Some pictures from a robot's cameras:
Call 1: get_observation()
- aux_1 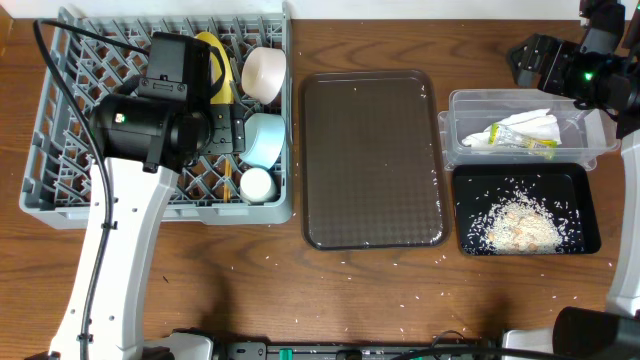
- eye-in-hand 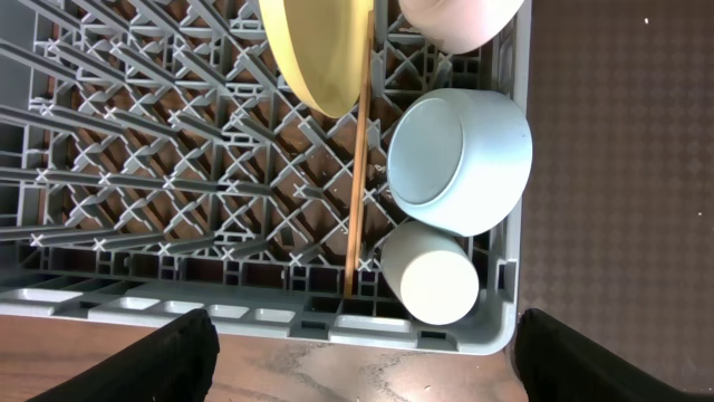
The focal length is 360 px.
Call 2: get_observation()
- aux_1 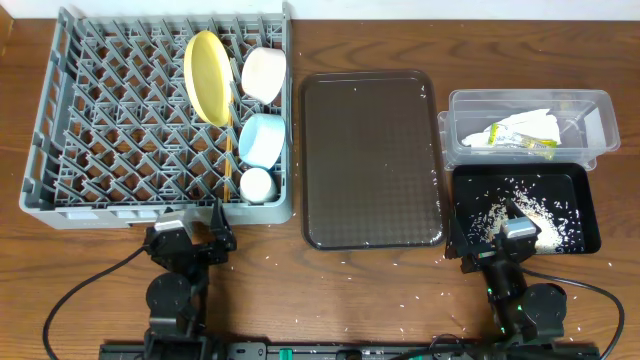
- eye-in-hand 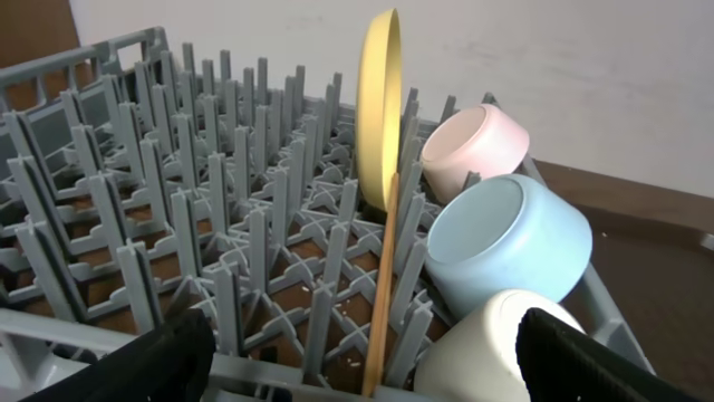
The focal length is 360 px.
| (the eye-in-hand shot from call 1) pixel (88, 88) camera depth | 375 mm |
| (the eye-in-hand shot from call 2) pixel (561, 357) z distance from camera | 75 mm |
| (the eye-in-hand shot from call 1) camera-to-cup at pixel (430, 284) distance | 262 mm |
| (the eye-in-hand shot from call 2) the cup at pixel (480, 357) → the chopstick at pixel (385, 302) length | 106 mm |
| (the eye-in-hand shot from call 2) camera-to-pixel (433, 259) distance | 261 mm |
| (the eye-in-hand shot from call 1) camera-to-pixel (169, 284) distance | 358 mm |
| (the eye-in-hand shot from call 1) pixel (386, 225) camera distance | 359 mm |
